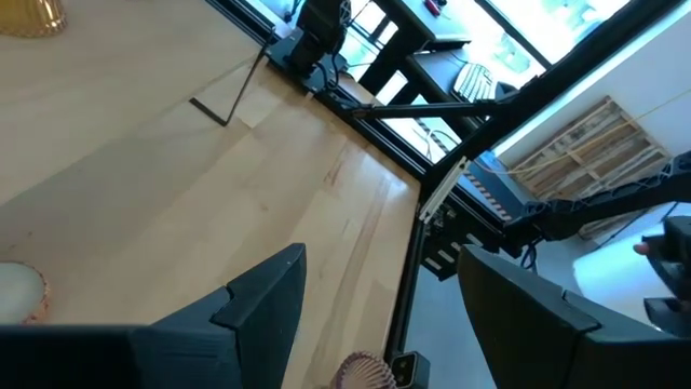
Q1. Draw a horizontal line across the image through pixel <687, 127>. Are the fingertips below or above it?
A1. below

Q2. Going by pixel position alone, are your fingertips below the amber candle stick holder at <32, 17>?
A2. yes

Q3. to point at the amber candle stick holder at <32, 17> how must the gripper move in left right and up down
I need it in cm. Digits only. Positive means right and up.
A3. (-25.1, 9.4)

